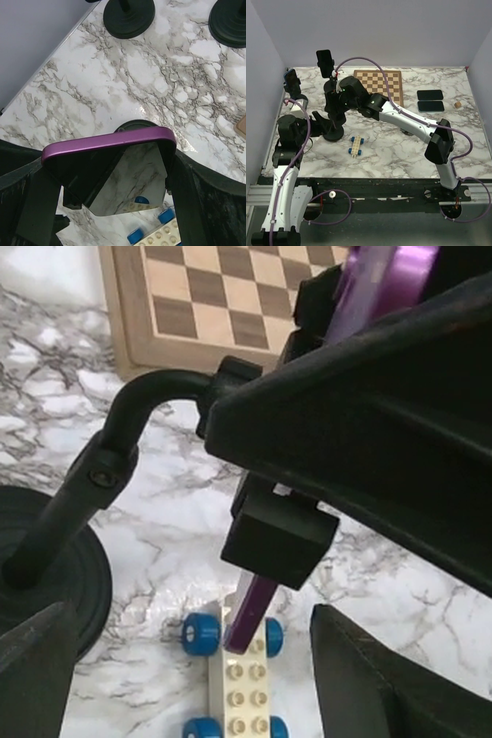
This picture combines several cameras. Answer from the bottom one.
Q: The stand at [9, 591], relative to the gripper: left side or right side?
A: left
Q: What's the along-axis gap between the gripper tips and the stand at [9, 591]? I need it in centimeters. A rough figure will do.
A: about 10 centimeters
